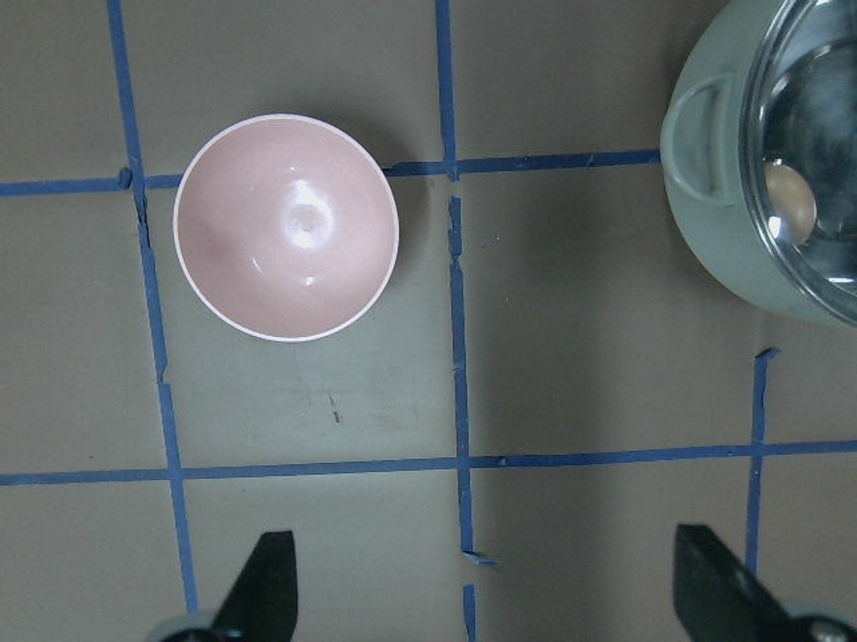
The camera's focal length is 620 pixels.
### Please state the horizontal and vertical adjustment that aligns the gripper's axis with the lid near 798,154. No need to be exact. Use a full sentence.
In the end effector's frame, pointing the fingers straight at the lid near 798,154 calls for a shift of 234 mm right and 143 mm up.

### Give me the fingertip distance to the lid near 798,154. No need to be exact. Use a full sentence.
The lid near 798,154 lies roughly 385 mm from the fingertips.

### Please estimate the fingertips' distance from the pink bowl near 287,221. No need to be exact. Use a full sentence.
The pink bowl near 287,221 is located 355 mm from the end effector's fingertips.

